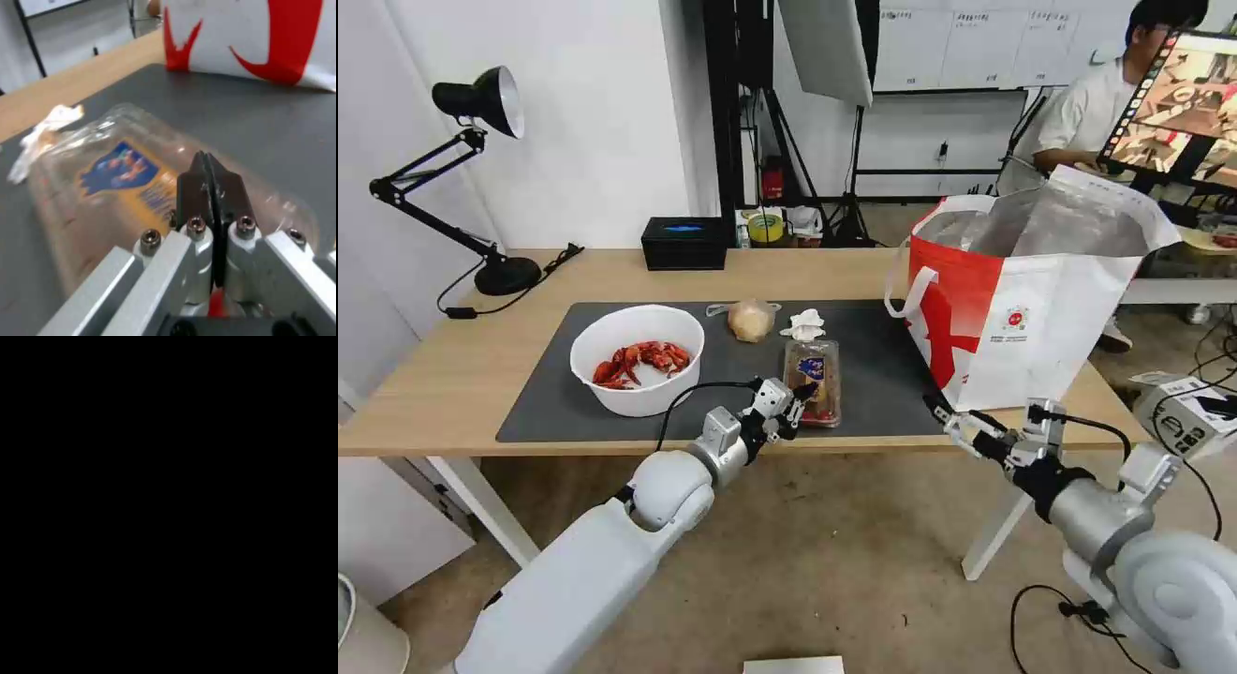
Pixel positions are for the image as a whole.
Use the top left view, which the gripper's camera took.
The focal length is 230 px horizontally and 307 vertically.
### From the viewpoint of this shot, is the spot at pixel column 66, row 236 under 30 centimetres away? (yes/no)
Yes.

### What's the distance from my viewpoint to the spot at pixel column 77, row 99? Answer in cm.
40.7

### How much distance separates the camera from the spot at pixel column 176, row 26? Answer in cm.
34.5

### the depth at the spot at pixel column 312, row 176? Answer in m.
0.169

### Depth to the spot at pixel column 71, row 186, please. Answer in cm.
21.8

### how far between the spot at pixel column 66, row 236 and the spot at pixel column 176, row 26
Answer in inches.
10.9

